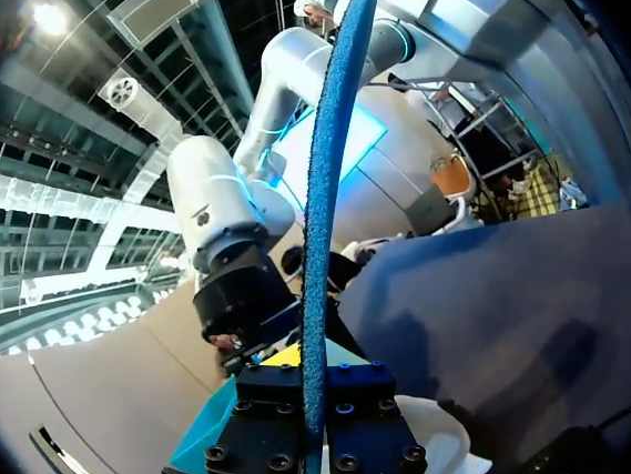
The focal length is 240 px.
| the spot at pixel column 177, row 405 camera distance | 1.44m |
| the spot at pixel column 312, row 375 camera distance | 0.06m |
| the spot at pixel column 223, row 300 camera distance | 0.15m |
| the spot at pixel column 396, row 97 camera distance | 1.99m |
